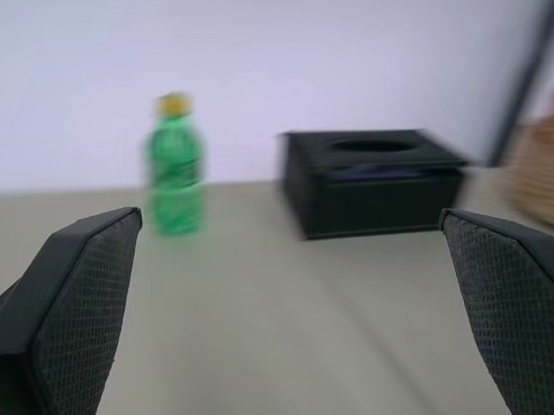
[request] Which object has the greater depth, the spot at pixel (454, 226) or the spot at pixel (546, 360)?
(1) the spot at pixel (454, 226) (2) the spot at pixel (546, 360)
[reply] 1
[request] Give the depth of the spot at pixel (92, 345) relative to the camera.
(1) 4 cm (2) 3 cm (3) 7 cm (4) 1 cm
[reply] 3
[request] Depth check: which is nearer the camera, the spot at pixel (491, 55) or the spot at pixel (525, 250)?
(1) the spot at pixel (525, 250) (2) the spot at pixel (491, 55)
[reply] 1
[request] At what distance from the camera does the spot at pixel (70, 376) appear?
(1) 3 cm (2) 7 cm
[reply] 2
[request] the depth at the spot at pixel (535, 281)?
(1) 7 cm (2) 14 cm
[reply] 1
